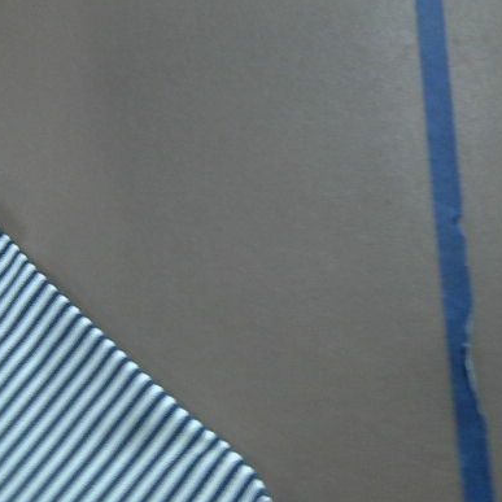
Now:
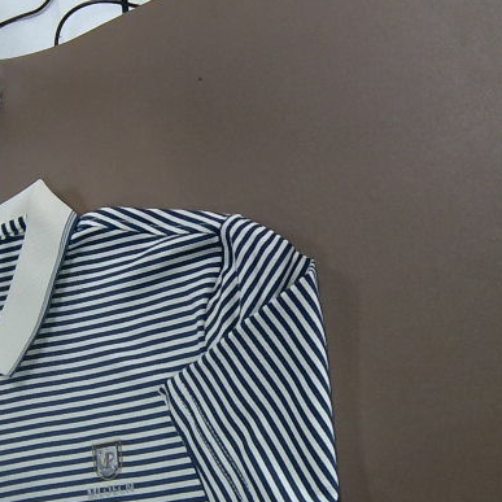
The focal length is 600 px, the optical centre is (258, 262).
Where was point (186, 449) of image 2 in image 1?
out of view
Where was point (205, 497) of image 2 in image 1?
out of view
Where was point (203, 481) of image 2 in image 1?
out of view
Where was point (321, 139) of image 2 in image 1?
[64, 75]
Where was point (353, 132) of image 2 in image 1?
[107, 77]
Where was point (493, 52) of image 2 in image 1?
[311, 14]
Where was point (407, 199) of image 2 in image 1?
[151, 189]
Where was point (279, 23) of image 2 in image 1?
out of view
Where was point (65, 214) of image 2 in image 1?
out of view
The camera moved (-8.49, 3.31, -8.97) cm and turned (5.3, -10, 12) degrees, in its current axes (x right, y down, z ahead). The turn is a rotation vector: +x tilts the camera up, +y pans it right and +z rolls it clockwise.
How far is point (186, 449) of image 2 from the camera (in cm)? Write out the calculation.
Same point in image 1: out of view, so can't triangulate
Depth by eye ≈ 34.1 cm
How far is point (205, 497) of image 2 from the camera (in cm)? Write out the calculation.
Same point in image 1: out of view, so can't triangulate
Depth by eye ≈ 33.0 cm
